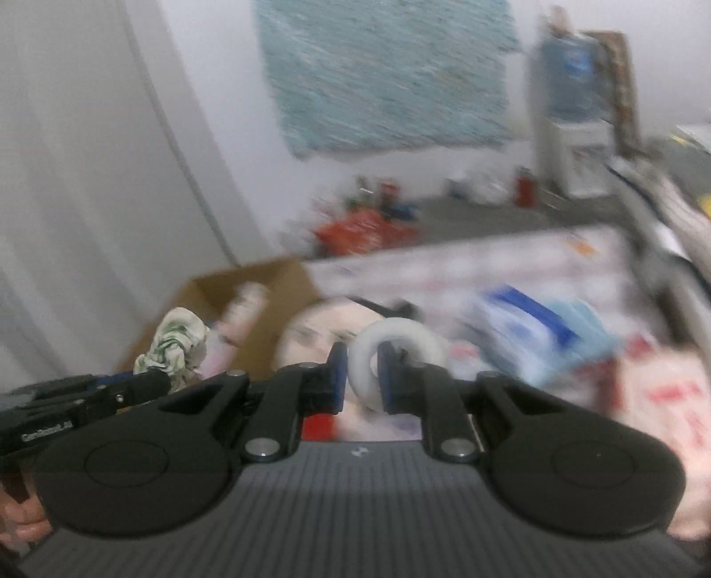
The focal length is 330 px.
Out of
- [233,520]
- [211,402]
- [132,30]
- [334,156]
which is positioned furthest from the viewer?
[334,156]

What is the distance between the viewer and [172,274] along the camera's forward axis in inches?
54.77

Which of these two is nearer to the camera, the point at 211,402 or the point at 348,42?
the point at 211,402

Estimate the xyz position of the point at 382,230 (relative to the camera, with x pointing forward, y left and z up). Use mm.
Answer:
(1519, -105, 193)

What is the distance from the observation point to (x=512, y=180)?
1.538 meters

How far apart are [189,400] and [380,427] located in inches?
12.38

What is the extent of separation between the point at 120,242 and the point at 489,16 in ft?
6.515

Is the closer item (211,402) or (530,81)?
(211,402)

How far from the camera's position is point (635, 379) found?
0.217 metres

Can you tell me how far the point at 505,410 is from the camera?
0.068 meters

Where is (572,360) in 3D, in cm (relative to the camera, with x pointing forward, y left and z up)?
(27.1, -20.9, -8.7)

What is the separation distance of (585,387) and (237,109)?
1756 millimetres

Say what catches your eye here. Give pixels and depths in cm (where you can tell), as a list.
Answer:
- white patterned tabletop [489, 262]: 51.0 cm
- pale grey soft ring [401, 330]

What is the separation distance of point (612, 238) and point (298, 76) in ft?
5.714

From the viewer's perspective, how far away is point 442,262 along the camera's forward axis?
0.561m

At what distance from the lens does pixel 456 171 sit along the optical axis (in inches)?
68.16

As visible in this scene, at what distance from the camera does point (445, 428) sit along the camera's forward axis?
0.211 feet

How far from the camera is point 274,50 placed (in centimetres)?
154.3
